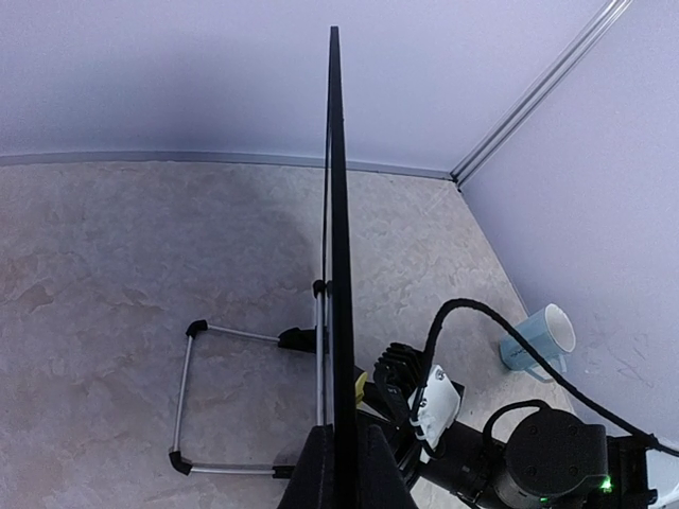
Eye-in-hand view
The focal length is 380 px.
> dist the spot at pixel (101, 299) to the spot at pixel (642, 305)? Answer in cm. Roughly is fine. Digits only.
84
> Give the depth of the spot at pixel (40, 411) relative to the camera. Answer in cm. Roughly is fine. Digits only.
24
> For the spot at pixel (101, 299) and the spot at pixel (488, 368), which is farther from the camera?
spot at pixel (488, 368)
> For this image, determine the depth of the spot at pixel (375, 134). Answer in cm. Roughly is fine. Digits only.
65
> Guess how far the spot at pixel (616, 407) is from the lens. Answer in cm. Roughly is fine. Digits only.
57
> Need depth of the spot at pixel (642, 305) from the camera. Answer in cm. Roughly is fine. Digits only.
54
